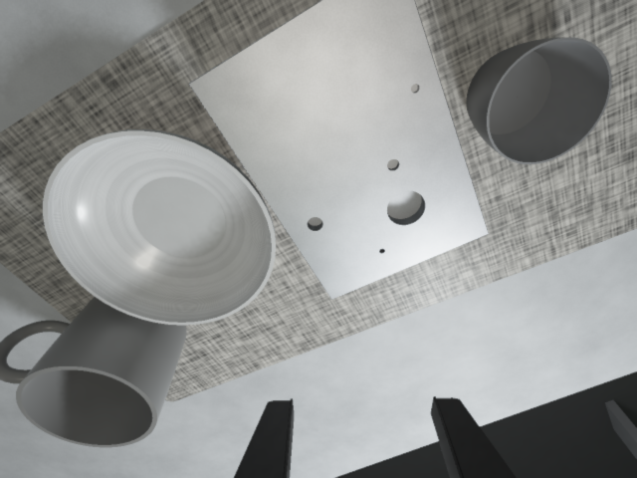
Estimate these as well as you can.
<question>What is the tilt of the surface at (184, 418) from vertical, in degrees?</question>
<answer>90</answer>
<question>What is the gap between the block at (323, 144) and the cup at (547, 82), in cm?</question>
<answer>1.7</answer>
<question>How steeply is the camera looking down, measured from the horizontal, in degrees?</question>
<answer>59</answer>
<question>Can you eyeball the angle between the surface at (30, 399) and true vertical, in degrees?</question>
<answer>0</answer>
